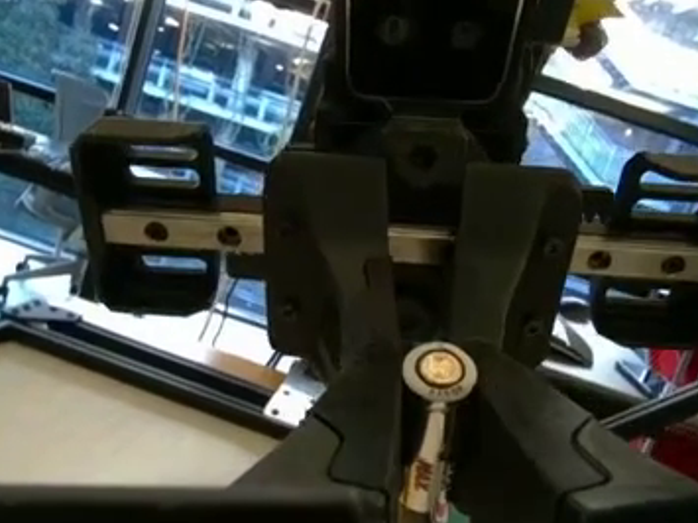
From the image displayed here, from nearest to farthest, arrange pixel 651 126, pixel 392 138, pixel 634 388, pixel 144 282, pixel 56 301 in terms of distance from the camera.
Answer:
pixel 392 138
pixel 144 282
pixel 56 301
pixel 634 388
pixel 651 126

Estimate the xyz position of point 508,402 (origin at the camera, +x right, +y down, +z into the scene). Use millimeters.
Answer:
(20, 17, 79)

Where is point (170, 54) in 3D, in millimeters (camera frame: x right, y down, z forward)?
(-892, -1035, 3159)

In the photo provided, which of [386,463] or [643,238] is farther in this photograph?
[643,238]

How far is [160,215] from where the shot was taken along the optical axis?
17.9 cm

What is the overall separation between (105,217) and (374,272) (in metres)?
0.08

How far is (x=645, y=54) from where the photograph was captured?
2.94 m

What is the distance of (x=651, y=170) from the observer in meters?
0.17

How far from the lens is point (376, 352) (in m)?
0.10

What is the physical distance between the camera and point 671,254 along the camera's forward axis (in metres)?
0.17

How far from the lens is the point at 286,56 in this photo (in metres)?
3.13

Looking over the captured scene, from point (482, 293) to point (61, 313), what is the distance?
68.3 cm

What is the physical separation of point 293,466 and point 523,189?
0.355 feet

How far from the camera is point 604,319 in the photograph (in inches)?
7.69

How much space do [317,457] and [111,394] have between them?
605 mm

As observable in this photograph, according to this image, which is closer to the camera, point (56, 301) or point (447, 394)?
point (447, 394)

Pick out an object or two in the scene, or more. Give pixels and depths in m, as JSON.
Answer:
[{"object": "small battery", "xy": [433, 372], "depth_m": 0.093}]

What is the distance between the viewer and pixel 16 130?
242.6 cm
